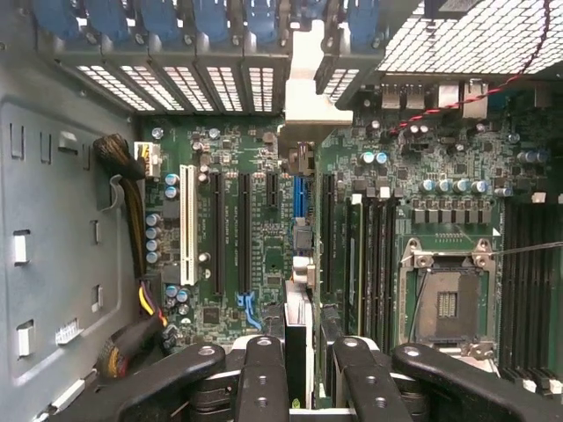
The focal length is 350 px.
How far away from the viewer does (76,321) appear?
0.18 m

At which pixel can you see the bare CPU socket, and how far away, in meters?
(444, 303), 0.267 meters

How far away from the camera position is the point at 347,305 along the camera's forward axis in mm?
263

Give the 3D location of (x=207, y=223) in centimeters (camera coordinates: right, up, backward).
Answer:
(-5.5, -0.6, -25.9)

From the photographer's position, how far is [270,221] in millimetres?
261

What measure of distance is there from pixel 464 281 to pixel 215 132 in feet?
0.73

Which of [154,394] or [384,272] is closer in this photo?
[154,394]

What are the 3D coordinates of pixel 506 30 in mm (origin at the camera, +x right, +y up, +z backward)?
(111, 91, -168)

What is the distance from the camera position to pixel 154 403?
0.08m

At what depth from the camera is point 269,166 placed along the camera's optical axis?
0.26 metres

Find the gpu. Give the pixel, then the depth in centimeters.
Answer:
(299, 328), 13.3 centimeters

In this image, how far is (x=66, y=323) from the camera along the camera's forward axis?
0.17 m

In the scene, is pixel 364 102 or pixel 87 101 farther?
pixel 364 102

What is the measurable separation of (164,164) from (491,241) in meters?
0.26

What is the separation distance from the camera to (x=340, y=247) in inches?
10.35

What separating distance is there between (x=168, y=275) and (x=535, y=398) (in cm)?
22.7

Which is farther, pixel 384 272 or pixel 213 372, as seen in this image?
pixel 384 272

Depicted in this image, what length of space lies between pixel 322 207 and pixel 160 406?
0.633ft

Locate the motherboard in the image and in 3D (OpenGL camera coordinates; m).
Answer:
[422,221], at (0.106, -0.004, -0.257)

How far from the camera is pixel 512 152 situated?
26.6 centimetres
